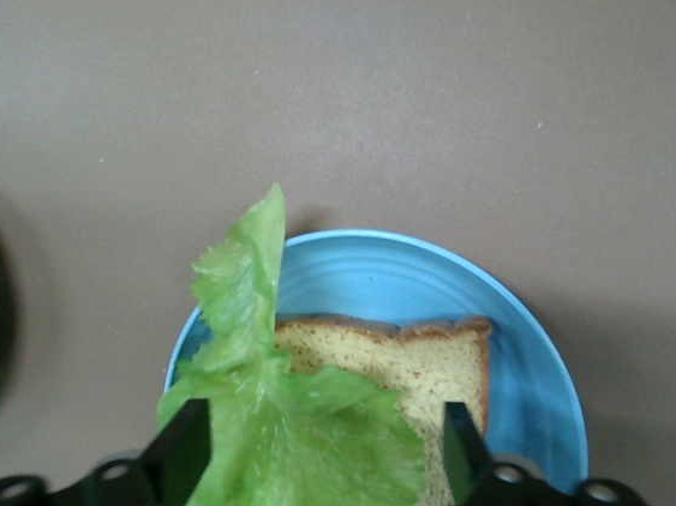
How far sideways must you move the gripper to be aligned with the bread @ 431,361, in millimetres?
43 millimetres to the right

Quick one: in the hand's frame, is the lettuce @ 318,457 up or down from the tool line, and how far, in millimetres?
39 millimetres down

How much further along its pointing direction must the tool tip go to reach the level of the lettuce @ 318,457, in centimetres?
4.1 centimetres

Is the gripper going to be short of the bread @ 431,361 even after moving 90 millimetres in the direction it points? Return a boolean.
false

